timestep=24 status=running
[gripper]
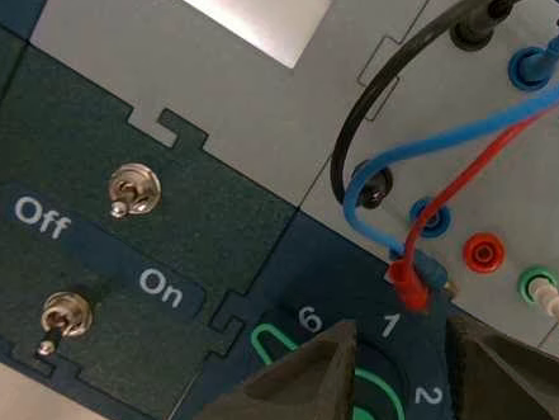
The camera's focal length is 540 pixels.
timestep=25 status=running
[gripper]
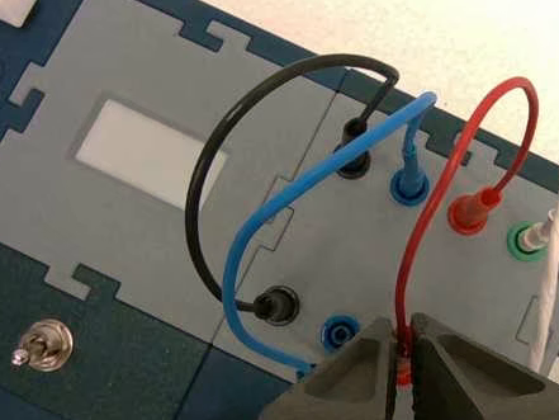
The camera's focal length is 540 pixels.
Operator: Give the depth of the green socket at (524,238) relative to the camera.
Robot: approx. 169 millimetres
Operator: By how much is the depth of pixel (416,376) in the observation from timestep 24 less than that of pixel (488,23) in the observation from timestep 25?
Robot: 96 millimetres
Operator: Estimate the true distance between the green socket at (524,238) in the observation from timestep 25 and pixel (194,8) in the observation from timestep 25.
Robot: approx. 145 millimetres
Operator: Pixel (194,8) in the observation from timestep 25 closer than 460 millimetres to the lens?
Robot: yep
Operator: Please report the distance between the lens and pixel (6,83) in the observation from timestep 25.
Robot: approx. 213 millimetres
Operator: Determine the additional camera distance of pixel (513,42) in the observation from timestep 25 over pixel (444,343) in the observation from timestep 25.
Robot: approx. 172 millimetres
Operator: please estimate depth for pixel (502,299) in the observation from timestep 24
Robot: approx. 178 millimetres
